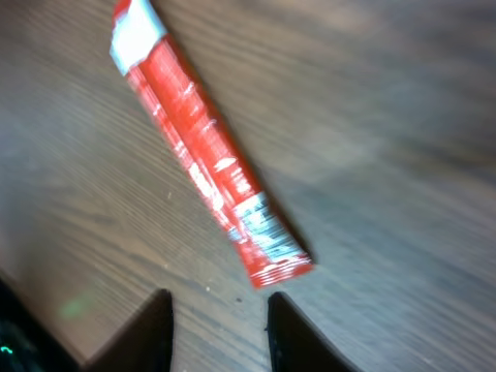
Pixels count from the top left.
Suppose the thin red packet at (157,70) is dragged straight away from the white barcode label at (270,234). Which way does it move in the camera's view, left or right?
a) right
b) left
b
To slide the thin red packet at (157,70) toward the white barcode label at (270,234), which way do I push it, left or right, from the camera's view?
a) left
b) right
b
